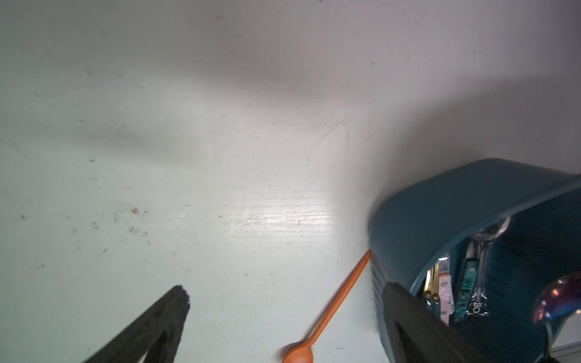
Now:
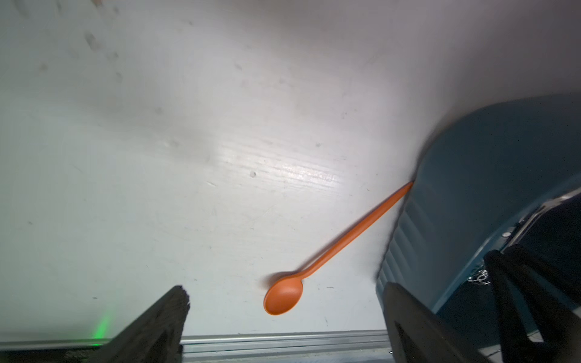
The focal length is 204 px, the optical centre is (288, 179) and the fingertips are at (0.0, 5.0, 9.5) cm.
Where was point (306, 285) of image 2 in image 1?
[315, 352]
